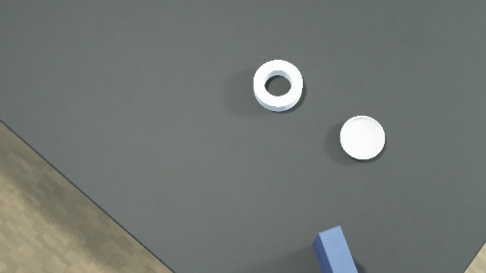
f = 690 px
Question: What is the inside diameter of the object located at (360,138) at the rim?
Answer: 4.8cm

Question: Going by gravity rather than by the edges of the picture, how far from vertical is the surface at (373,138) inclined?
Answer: 90 degrees

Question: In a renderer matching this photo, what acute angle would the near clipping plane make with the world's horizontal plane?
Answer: 15 degrees

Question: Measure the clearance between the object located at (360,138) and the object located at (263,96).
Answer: 6.0cm

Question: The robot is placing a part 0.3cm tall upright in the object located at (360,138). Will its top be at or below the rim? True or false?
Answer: true

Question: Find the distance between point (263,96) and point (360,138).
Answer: 11.9cm

